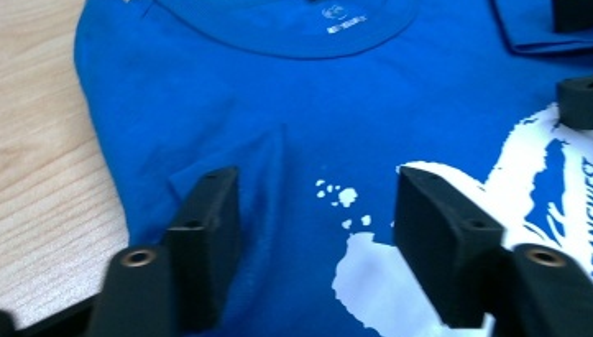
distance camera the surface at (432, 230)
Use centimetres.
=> Approximately 7.7 centimetres.
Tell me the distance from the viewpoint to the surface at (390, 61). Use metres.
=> Approximately 0.172 metres.
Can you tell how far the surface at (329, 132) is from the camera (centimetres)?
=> Approximately 14.4 centimetres.
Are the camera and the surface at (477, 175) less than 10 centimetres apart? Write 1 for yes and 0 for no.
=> 0
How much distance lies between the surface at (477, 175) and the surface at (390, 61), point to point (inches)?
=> Approximately 2.6 inches.
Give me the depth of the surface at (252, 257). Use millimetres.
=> Approximately 111 millimetres.
